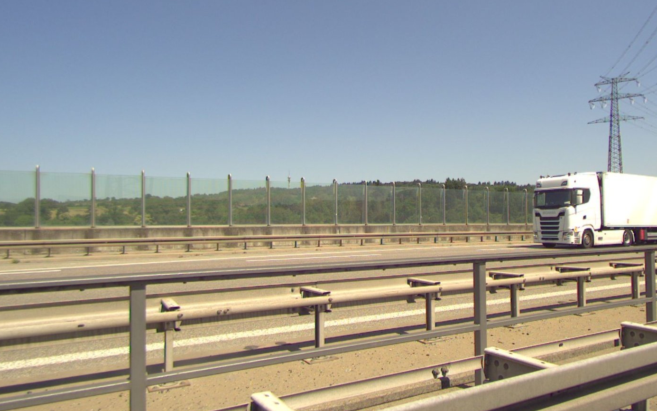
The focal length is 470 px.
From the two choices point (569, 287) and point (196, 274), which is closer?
point (569, 287)

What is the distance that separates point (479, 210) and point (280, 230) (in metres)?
14.9

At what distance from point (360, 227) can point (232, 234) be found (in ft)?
26.0

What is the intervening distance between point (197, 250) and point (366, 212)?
1034 cm

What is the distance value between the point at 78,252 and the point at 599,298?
19465 mm

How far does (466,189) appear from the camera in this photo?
31.2 metres

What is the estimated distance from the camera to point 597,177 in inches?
968

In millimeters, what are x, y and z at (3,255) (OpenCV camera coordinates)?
(-12312, 1833, 18496)

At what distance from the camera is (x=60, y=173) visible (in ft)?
66.9

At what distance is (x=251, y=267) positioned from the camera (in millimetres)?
13879

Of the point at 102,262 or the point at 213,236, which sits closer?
the point at 102,262

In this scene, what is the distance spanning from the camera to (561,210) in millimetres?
25001

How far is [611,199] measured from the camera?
25.0 metres

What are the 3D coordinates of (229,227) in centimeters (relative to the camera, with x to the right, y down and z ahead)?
(-491, 106, 2356)

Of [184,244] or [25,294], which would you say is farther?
[184,244]

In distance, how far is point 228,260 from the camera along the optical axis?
16.2 meters

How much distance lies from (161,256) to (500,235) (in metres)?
22.9

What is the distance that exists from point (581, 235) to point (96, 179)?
23.9 metres

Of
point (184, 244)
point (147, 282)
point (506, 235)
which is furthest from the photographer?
point (506, 235)

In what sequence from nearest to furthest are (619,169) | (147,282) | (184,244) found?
(147,282) < (184,244) < (619,169)

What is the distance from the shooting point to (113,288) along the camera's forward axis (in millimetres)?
9862

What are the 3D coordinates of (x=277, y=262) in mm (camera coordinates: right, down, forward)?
(-1660, 1780, 15454)

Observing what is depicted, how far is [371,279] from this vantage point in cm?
1064
